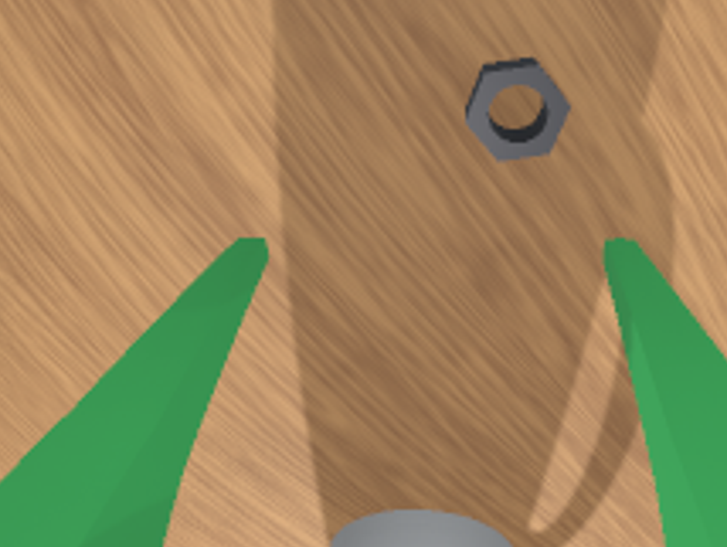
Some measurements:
[INFO] front-most of the nut at pixel 524,134, point 86,236: The nut at pixel 524,134.
[INFO] point 630,22 depth value: 113 mm.
[INFO] point 355,239 distance from lens: 149 mm.
[INFO] true distance the nut at pixel 524,134 to point 355,239: 49 mm.
[INFO] point 69,242 range from camera: 165 mm.
